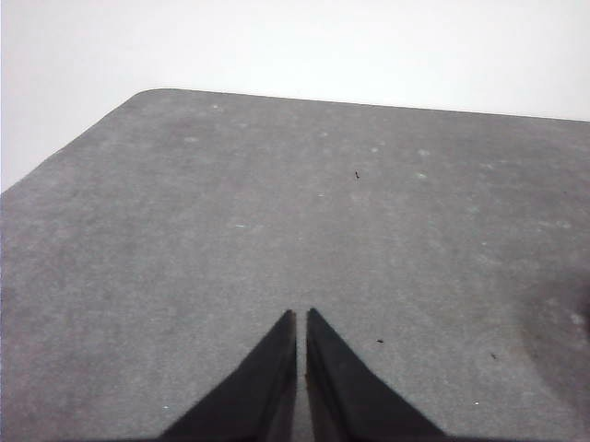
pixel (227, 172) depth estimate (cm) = 46.3
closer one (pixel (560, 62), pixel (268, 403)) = pixel (268, 403)
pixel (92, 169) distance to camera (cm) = 44.9
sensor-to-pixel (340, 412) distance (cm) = 7.3
